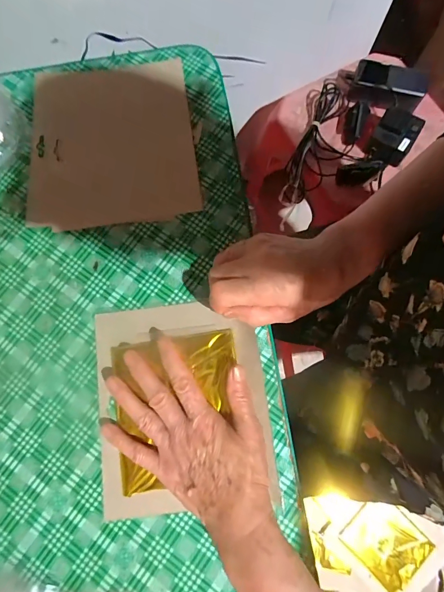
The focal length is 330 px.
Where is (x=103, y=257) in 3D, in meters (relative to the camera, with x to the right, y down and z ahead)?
(-0.127, -0.041, 0.359)

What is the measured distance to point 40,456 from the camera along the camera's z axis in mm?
323

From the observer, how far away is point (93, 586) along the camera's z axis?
0.299 meters

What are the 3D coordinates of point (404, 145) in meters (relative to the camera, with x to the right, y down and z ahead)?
(0.322, -0.265, 0.589)

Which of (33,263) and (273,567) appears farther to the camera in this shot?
(33,263)

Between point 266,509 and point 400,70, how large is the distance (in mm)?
758

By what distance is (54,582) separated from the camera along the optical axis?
29.8cm

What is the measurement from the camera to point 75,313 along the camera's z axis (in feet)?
1.148

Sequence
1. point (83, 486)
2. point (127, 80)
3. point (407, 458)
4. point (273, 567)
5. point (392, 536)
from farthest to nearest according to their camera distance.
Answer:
point (392, 536) > point (127, 80) > point (83, 486) > point (407, 458) > point (273, 567)

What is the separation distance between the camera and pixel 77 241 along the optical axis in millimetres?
362

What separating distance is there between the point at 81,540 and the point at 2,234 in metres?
0.318

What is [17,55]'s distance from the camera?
534 millimetres

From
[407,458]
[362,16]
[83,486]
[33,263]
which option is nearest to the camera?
[407,458]

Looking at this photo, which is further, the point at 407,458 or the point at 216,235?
the point at 216,235

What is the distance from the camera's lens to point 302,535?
0.302 meters

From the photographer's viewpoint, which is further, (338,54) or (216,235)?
(338,54)

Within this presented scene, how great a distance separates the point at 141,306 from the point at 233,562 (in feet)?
0.763

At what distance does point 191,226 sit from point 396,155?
458 millimetres

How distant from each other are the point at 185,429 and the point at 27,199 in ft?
0.979

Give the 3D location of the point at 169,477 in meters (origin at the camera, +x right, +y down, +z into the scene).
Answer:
(-0.046, 0.161, 0.298)

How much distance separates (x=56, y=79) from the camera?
0.395 meters

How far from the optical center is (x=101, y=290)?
353mm

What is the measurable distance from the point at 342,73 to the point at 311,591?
773 mm
